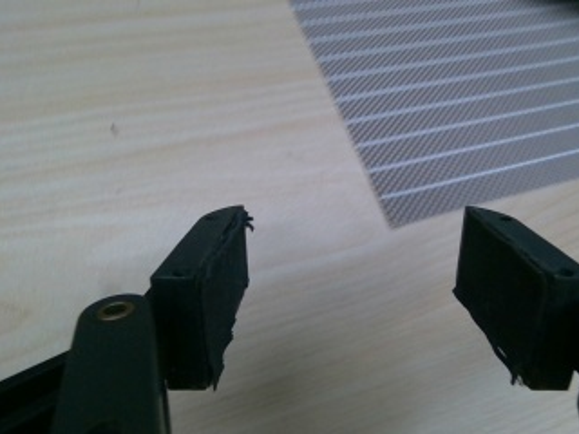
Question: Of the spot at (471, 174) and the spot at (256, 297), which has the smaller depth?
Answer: That would be the spot at (256, 297).

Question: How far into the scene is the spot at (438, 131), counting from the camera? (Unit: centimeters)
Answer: Estimated at 16.2 cm.

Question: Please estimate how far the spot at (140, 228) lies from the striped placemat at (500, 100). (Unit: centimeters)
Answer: Roughly 16.1 cm.

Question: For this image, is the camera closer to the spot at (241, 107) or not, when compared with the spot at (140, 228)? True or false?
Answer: False

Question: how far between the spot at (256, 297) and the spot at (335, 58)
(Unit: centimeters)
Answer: Estimated: 11.7 cm.

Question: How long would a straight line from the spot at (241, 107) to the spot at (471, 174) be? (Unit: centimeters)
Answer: 9.8 cm or so.

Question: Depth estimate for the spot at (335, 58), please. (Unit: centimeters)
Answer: About 18.1 cm from the camera.

